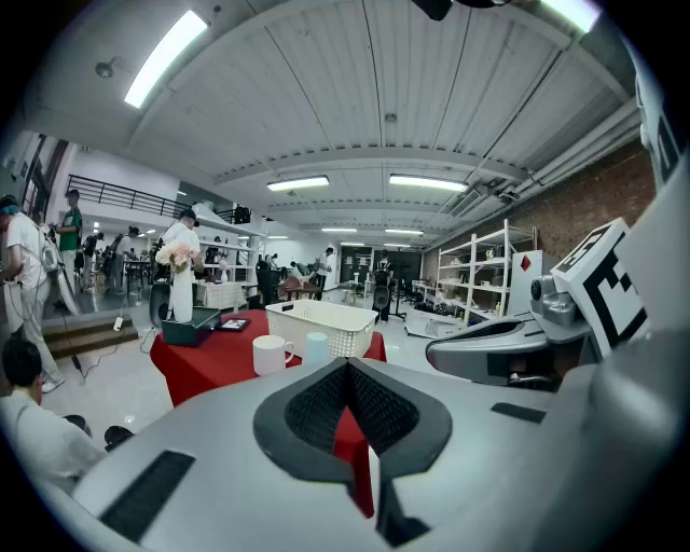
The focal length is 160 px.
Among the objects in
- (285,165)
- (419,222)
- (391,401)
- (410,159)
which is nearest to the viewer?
(391,401)

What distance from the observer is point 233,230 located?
3201mm

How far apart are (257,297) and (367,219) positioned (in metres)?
3.763

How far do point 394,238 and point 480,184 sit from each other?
9.691ft

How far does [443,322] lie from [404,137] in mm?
3057

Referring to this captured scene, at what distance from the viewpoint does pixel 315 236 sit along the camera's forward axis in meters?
5.192

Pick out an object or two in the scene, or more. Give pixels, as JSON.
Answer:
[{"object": "brick wall", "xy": [589, 204]}]

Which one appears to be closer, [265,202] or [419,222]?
[265,202]

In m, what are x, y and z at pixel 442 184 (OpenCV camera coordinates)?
(1.469, -1.415, 2.042)

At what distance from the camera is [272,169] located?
7.722 feet

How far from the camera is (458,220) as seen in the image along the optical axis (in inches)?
148.92

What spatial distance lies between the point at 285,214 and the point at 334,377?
17.739 ft

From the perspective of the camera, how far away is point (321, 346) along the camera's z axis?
14.98 inches

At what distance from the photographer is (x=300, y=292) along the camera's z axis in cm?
326.0

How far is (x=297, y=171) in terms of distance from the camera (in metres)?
2.556

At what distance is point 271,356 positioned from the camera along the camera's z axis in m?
0.358

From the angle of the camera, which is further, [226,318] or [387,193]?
[387,193]

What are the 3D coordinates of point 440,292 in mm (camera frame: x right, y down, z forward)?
(2607, 382, 4077)
